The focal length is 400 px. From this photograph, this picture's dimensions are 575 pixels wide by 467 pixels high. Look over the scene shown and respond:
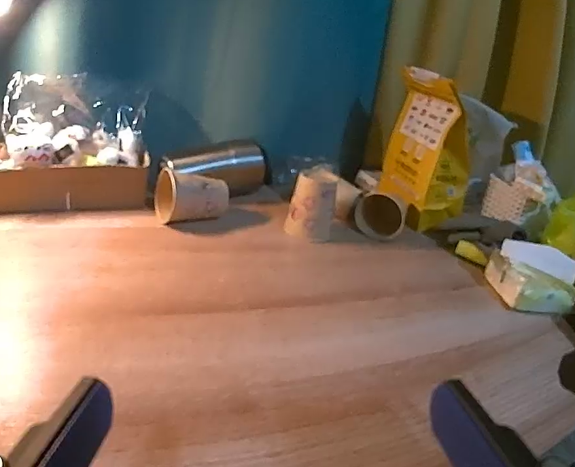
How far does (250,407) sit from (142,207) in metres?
0.362

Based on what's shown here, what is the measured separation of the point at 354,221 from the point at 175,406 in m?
0.427

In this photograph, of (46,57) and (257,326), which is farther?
(46,57)

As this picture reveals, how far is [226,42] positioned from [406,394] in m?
0.567

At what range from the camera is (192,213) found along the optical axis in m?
0.519

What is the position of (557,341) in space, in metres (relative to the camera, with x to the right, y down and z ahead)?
(0.361, 0.132, 0.433)

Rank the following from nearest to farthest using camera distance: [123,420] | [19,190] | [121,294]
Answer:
[123,420], [121,294], [19,190]

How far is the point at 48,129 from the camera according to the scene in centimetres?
46.5

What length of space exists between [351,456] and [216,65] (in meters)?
0.592

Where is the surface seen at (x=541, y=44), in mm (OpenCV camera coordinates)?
(544, -419, 664)

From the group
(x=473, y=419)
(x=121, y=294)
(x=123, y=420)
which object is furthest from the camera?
(x=121, y=294)

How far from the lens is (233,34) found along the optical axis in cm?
59.4

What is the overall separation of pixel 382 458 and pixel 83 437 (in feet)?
0.785

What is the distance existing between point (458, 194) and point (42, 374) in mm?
654

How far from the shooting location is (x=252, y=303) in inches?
15.77

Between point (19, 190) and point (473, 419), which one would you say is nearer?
point (473, 419)

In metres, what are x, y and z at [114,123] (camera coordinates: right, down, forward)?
(-0.257, -0.170, 0.550)

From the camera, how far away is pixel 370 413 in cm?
29.3

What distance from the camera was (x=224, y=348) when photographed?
332 mm

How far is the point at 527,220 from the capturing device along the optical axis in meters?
0.605

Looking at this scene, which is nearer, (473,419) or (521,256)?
(473,419)

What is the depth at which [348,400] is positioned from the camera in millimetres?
303

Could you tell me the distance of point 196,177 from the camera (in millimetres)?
524
